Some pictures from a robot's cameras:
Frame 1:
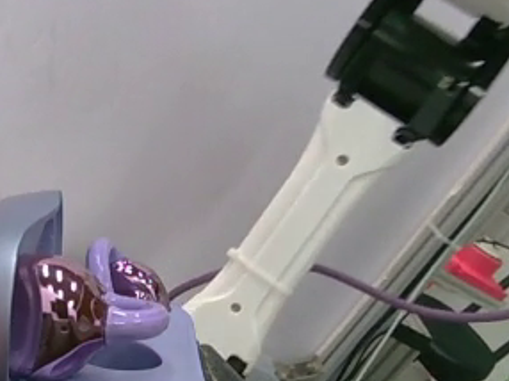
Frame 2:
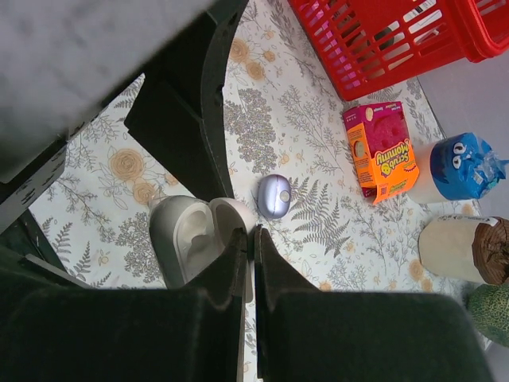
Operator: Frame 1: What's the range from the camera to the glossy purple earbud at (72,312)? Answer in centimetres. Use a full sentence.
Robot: In camera coordinates, the glossy purple earbud at (72,312) has a depth of 9.3 centimetres.
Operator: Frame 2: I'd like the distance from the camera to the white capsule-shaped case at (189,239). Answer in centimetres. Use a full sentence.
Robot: The distance from the camera to the white capsule-shaped case at (189,239) is 13.9 centimetres.
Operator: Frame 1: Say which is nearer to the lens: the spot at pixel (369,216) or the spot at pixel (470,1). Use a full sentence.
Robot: Comparing the spot at pixel (369,216) with the spot at pixel (470,1), the nearer to the camera is the spot at pixel (470,1).
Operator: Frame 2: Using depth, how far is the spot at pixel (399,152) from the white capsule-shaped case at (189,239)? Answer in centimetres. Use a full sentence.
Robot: As the crow flies, the spot at pixel (399,152) to the white capsule-shaped case at (189,239) is 48.8 centimetres.
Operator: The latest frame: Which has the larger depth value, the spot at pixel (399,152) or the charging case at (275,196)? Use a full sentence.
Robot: Of the spot at pixel (399,152) and the charging case at (275,196), the camera is farther from the spot at pixel (399,152).
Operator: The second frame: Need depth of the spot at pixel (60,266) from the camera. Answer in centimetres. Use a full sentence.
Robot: The distance between the lens and the spot at pixel (60,266) is 34.4 centimetres.
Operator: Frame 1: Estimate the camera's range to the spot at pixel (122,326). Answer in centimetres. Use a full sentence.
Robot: Seen from the camera, the spot at pixel (122,326) lies at a depth of 10.7 centimetres.
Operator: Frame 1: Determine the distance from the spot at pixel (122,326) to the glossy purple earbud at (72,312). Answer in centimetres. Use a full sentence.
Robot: The 3D distance between the spot at pixel (122,326) and the glossy purple earbud at (72,312) comes to 1.5 centimetres.
